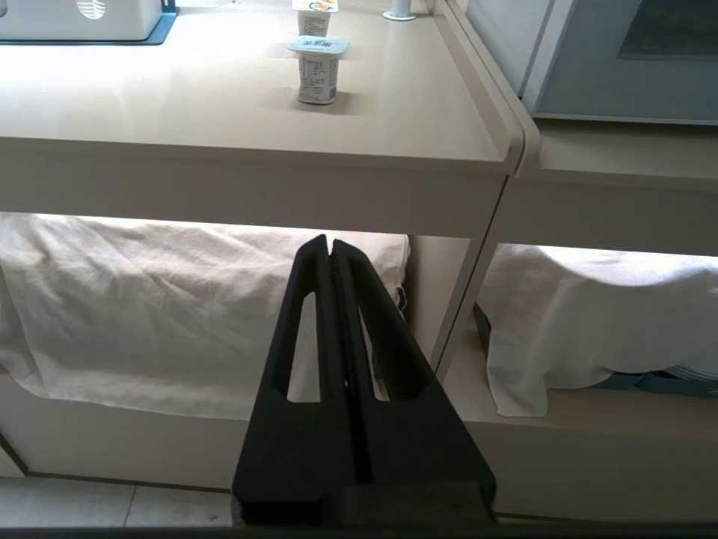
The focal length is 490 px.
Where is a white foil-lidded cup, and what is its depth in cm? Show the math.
Position in the image: (318, 49)
Edges: (312, 103), (320, 36)
Apparent span = √((320 - 312)² + (103 - 36)²) = 67 px
Physical span ≈ 7.3 cm
Depth = focal length · physical span / apparent span = 490 · 7.3 / 67 = 53.4 cm
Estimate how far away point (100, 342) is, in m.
0.87
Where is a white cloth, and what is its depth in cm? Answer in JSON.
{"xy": [139, 300], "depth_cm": 82.8}
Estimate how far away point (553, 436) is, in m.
0.83
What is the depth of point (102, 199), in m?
0.55
